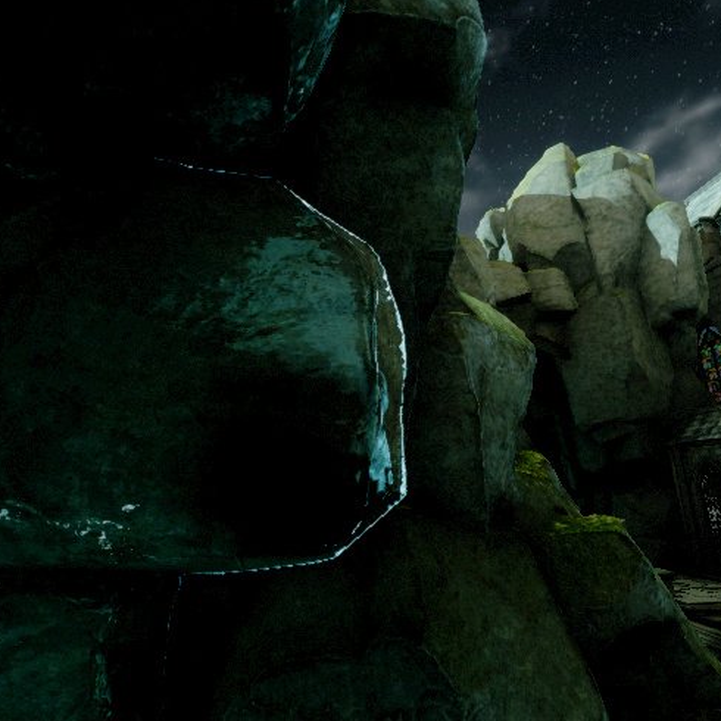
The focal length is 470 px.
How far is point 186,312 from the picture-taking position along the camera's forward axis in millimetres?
3385

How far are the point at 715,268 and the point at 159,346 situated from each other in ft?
96.9

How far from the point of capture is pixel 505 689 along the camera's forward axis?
452 centimetres

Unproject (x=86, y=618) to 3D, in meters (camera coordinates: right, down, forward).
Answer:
(-2.29, 2.15, 3.80)

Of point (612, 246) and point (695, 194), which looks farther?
point (695, 194)

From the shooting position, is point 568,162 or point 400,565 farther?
point 568,162

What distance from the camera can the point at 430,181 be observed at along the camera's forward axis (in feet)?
18.4

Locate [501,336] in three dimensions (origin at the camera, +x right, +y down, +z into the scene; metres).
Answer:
(2.22, -0.38, 7.59)

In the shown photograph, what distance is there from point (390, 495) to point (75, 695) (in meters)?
3.14

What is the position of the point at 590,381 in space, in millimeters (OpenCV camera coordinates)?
(11298, 1081, 23650)

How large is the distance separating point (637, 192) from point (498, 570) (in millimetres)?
24845

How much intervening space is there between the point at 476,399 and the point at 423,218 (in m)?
2.28

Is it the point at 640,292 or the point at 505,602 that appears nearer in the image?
the point at 505,602

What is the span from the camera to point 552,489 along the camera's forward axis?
7.97m

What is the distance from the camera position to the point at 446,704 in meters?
4.25

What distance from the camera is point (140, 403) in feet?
10.5

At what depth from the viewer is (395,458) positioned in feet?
12.3

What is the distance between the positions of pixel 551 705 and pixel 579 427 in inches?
849

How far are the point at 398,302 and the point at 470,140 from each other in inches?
113

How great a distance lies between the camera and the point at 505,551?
18.3ft

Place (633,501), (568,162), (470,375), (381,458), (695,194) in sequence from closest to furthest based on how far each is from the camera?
(381,458), (470,375), (633,501), (568,162), (695,194)

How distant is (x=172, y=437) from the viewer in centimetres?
316

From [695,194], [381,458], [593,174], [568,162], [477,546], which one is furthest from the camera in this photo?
[695,194]
